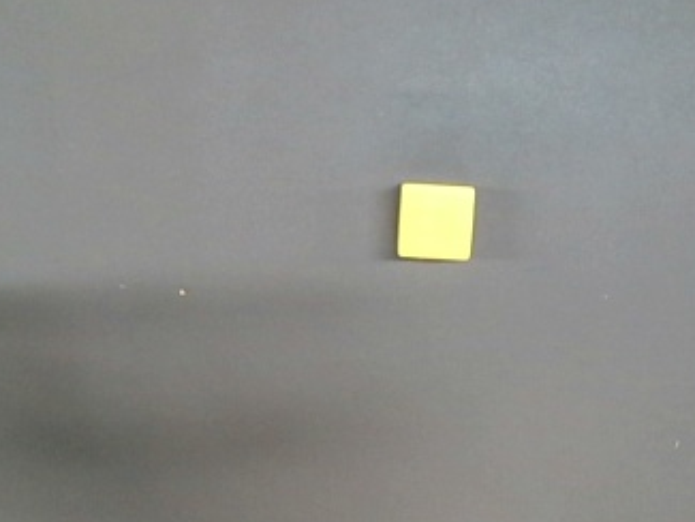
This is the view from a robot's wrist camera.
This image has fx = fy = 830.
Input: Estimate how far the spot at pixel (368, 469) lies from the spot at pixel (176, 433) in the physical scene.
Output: The direct distance between the spot at pixel (176, 433) and the spot at pixel (368, 469) works out to 15 centimetres.
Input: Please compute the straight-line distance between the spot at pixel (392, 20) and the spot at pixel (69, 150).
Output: The spot at pixel (392, 20) and the spot at pixel (69, 150) sit about 25 centimetres from each other.
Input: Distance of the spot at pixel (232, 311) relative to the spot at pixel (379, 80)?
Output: Measured point to point, the spot at pixel (379, 80) and the spot at pixel (232, 311) are 20 centimetres apart.
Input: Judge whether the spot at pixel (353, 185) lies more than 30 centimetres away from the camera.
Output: yes
